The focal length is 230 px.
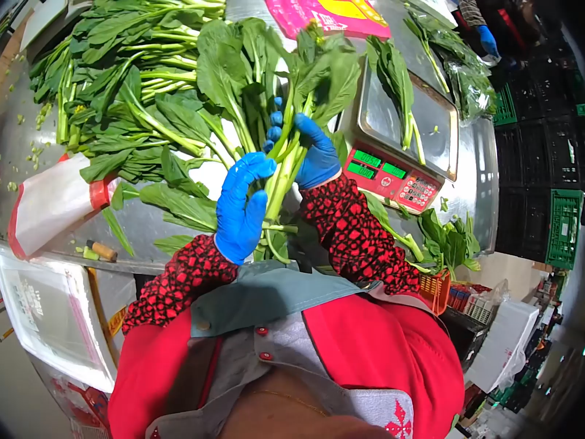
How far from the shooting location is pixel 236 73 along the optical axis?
14.48 inches

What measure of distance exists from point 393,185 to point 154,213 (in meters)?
0.54

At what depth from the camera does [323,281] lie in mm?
260

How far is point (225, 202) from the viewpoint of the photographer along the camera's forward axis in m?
0.27

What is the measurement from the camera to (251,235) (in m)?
0.27

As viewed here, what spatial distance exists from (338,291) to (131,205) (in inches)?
17.24

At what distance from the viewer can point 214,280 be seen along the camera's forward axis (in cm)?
28.8

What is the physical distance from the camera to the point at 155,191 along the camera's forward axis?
1.213 ft

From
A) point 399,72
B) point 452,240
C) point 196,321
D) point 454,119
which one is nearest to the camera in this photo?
point 196,321

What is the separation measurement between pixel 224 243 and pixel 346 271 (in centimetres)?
20.0

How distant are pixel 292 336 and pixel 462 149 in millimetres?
797

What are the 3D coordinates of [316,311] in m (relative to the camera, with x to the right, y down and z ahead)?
(0.026, 0.096, 0.221)

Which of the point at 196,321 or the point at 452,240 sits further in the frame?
the point at 452,240

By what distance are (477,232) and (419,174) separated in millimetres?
486

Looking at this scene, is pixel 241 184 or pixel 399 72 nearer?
pixel 241 184

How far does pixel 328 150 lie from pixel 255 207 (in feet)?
0.39

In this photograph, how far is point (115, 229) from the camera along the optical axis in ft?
1.25

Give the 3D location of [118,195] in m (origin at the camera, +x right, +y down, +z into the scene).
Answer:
(-0.374, -0.050, 0.374)

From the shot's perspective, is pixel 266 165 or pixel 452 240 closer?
pixel 266 165

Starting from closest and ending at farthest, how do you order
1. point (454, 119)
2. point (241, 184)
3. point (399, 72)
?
point (241, 184), point (399, 72), point (454, 119)

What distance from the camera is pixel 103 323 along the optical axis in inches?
15.66

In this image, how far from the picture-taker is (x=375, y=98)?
0.39 m

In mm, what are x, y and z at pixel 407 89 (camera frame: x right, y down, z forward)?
(246, -268, 368)
